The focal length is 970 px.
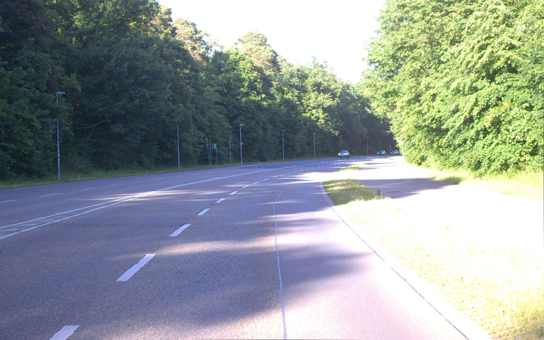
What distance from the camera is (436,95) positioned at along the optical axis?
5082cm

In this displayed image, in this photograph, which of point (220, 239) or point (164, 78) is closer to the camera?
point (220, 239)

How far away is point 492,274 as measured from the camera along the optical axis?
38.2 ft

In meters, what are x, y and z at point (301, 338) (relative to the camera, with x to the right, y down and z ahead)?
(0.26, 1.41, 7.98)

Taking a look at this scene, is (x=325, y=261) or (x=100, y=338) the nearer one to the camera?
(x=100, y=338)

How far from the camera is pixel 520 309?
360 inches

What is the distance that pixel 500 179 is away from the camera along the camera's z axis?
128ft

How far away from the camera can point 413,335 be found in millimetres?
8091

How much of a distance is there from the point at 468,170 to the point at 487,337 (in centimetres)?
4243

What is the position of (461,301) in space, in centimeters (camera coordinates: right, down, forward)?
(194, 136, 985)

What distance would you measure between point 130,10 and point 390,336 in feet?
210

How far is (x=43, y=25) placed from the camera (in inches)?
2301

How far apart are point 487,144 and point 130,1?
36.3 m

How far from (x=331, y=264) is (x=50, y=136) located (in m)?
46.0

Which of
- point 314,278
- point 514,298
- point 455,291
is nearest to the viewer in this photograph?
point 514,298

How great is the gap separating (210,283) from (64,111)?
49369 millimetres

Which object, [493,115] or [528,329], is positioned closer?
[528,329]

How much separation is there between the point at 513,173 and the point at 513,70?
504 cm

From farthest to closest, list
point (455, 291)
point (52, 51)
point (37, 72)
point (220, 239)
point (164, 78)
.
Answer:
point (164, 78), point (52, 51), point (37, 72), point (220, 239), point (455, 291)

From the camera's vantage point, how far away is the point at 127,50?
68.6 metres

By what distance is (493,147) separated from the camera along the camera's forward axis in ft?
132

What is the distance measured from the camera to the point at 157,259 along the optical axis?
13534 mm

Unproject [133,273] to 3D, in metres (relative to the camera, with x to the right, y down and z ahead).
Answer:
(-1.67, 1.30, 11.82)
